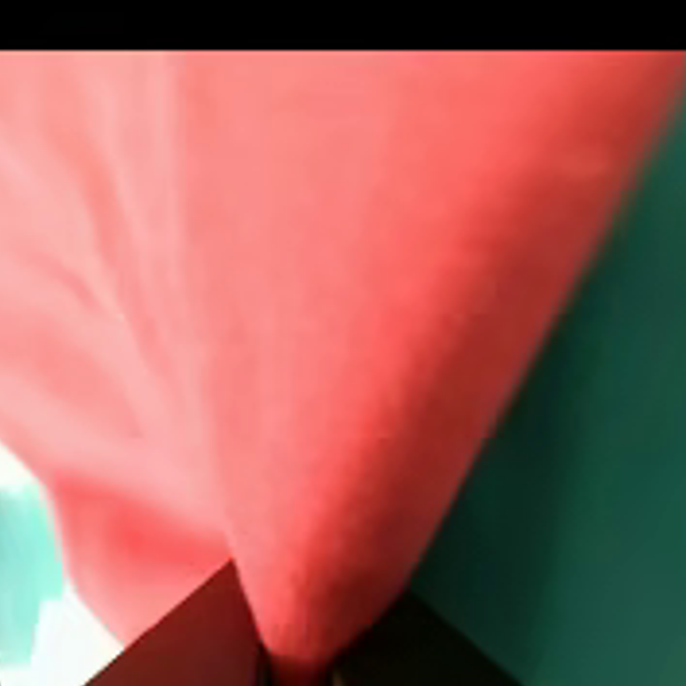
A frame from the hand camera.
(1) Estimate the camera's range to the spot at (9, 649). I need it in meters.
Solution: roughly 0.431 meters
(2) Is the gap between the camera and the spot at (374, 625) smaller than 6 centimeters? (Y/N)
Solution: N
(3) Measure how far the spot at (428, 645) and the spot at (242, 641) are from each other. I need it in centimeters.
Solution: roughly 2.5 centimeters
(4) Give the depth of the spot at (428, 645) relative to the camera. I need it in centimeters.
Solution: roughly 11.5 centimeters
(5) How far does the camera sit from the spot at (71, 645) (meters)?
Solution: roughly 0.358 meters
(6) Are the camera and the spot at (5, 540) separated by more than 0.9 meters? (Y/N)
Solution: N
